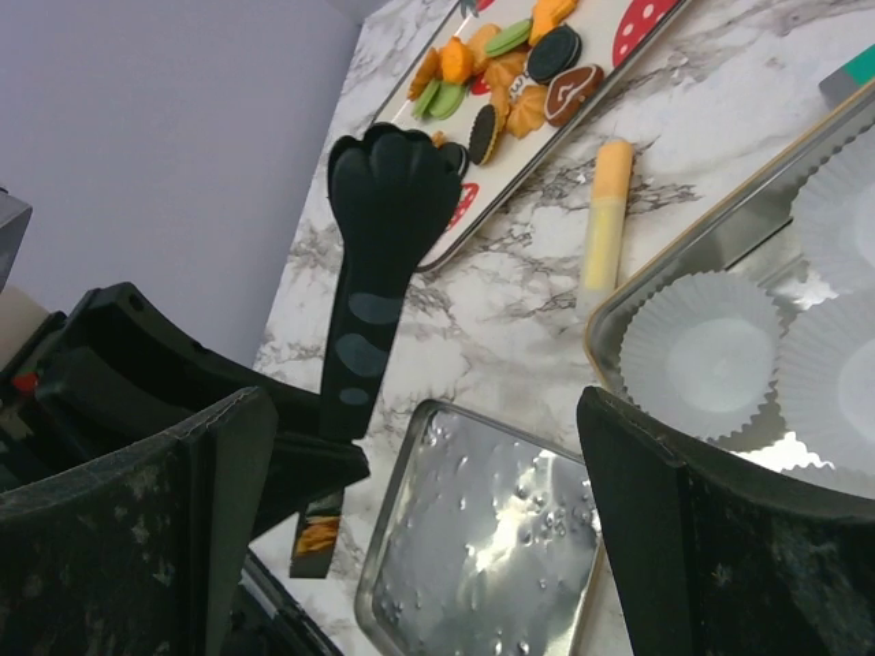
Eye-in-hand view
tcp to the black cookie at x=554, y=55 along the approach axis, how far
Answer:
~35.2 centimetres.
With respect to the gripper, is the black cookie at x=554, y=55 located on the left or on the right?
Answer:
Right.
